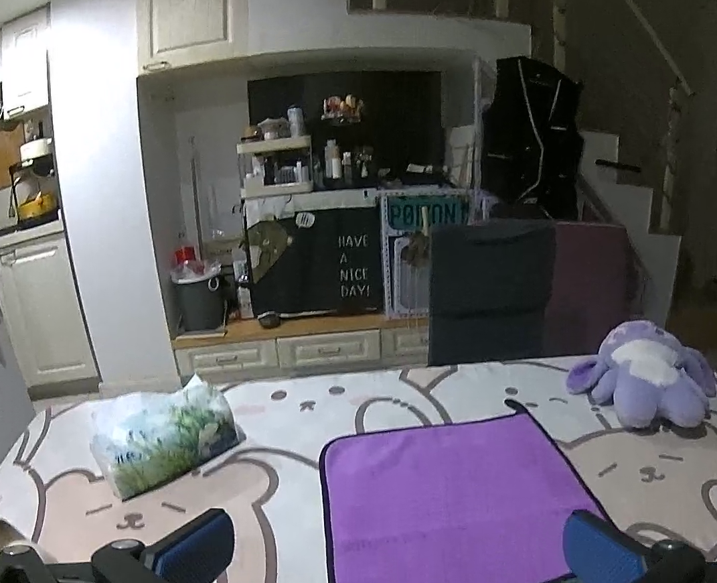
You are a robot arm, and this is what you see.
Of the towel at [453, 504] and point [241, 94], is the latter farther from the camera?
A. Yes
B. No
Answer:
A
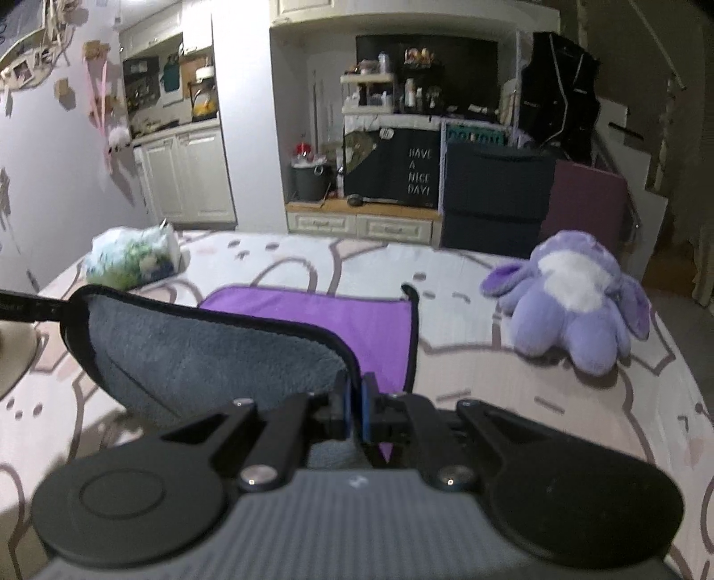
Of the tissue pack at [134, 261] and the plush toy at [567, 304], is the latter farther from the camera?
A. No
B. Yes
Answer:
A
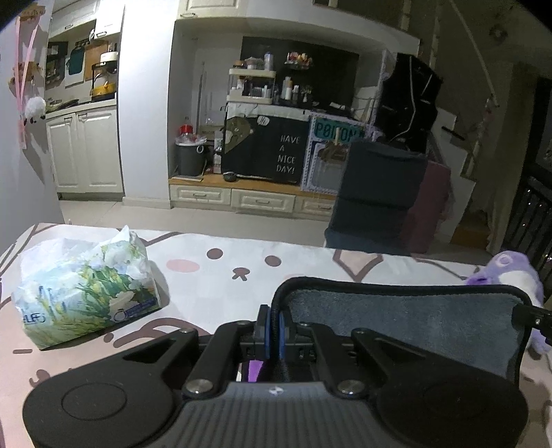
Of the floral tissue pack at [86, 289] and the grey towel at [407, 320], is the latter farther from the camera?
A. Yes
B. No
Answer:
B
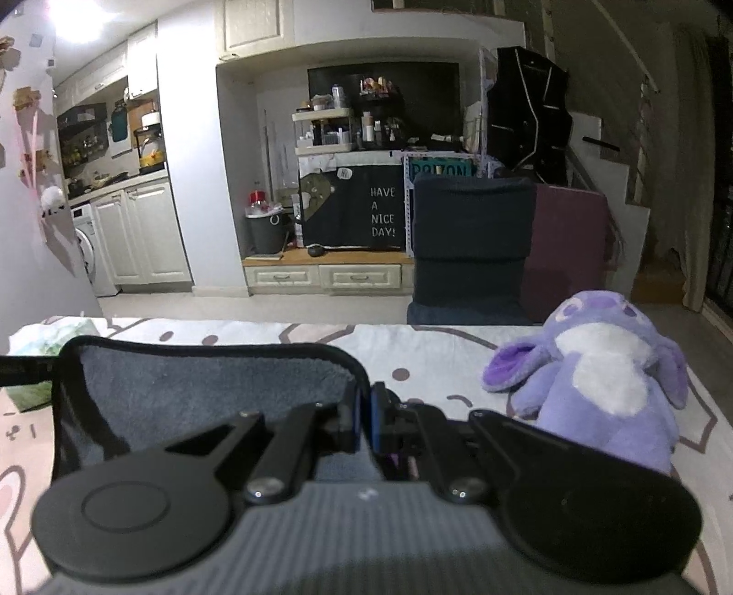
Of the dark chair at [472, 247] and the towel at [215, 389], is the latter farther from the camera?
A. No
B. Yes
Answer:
A
